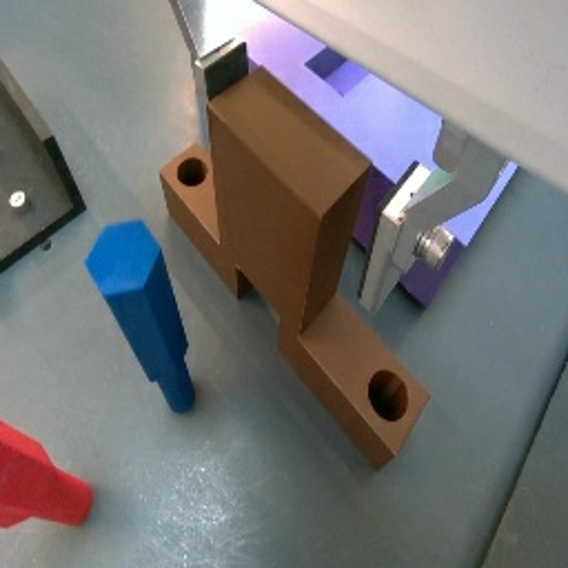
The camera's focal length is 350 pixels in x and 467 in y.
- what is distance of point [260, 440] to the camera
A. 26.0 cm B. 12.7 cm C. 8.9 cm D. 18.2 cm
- D
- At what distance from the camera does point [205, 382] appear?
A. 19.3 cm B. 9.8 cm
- A
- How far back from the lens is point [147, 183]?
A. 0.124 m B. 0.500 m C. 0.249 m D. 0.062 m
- C
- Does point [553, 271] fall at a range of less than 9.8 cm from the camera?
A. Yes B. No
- B
